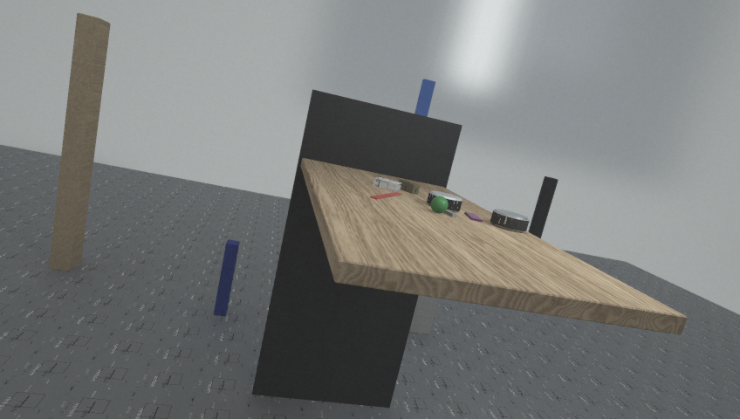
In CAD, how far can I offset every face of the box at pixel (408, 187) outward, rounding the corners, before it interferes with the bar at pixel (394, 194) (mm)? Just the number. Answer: 73
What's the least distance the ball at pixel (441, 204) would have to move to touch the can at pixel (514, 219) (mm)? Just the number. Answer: 111
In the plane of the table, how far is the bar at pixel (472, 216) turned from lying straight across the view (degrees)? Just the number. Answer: 89
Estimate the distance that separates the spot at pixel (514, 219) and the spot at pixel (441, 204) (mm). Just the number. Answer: 169
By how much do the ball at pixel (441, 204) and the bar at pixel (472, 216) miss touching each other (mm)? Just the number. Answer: 65
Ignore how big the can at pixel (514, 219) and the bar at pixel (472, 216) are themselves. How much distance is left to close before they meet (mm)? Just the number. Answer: 21
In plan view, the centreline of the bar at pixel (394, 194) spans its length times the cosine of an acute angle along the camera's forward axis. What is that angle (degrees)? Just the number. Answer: 20
